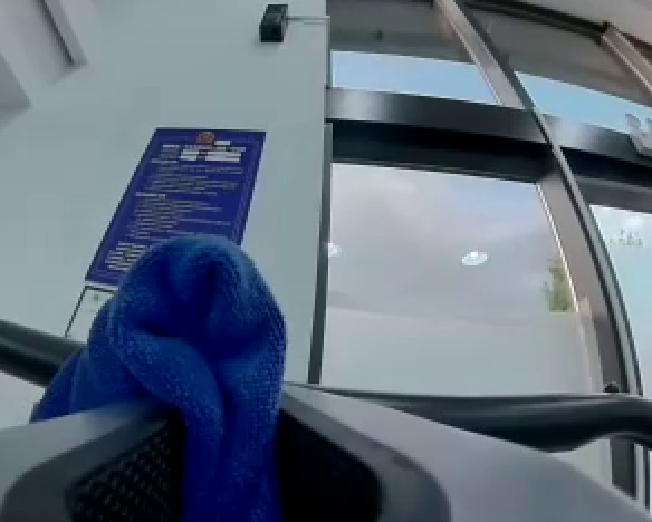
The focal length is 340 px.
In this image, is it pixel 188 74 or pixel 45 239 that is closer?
pixel 45 239

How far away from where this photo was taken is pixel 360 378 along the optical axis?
840 mm

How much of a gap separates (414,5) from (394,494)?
3068 mm

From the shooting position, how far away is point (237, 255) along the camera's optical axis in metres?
0.09

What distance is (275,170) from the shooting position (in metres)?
0.72

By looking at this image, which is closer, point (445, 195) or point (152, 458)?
point (152, 458)

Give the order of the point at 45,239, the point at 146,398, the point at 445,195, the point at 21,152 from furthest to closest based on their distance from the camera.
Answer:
1. the point at 445,195
2. the point at 21,152
3. the point at 45,239
4. the point at 146,398

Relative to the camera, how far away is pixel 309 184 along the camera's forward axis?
71.0 cm

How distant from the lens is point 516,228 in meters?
1.19

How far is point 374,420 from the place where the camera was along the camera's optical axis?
0.265 feet

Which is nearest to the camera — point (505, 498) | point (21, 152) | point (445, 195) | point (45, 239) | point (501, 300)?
point (505, 498)

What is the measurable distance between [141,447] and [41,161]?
1.01 meters

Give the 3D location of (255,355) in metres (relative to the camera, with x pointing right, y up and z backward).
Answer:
(-0.018, -0.025, -0.087)

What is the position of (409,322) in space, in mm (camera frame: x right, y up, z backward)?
(229, -167, -937)

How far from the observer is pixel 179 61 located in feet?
3.06

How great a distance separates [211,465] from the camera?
3.09 inches

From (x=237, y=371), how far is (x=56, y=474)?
0.159ft

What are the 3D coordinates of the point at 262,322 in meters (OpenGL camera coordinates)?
(-0.017, -0.017, -0.089)

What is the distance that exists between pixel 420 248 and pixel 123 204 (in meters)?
0.87

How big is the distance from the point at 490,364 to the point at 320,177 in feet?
2.21

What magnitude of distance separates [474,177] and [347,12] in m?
1.91

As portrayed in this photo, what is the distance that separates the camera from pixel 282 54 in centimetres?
96.3

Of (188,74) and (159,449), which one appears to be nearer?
(159,449)
